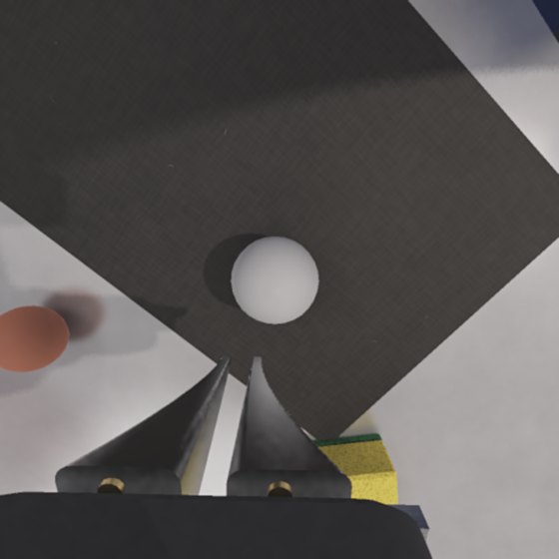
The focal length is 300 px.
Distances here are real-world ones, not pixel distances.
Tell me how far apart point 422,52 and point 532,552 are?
417 millimetres

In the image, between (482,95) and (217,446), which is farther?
(217,446)

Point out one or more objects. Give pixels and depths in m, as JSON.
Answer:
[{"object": "ball", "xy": [275, 279], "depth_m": 0.156}]

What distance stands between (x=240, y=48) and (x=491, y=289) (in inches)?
8.80

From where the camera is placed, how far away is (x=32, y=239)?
0.204 meters

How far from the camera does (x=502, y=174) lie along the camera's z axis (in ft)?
0.628

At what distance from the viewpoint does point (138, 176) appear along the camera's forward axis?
193 mm

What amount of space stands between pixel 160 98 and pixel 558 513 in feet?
1.472

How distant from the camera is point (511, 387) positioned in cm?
23.1

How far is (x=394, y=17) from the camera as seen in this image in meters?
0.171

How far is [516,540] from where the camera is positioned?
27.0cm

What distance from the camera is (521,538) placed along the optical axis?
27.0cm

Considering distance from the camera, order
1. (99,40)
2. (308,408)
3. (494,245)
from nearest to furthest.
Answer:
(99,40) < (494,245) < (308,408)

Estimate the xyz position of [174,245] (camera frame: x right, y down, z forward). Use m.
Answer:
(-0.071, -0.023, 0.204)

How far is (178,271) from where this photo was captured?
0.208 m

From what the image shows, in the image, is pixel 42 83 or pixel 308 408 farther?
pixel 308 408

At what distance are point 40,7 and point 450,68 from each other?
236 millimetres

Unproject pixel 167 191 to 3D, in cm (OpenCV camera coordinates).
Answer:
(-7.2, -5.7, 19.5)
